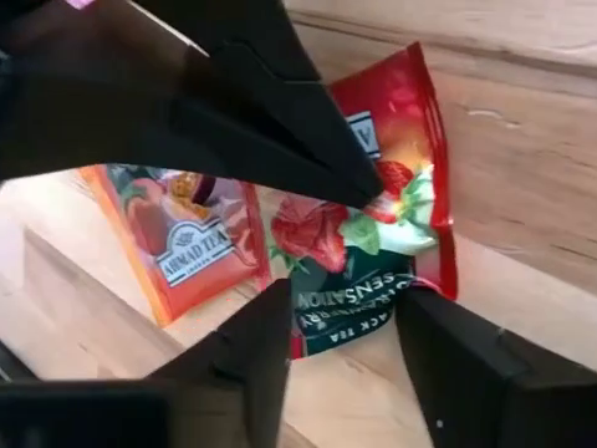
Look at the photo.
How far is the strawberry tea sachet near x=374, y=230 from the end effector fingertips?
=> Roughly 20 mm.
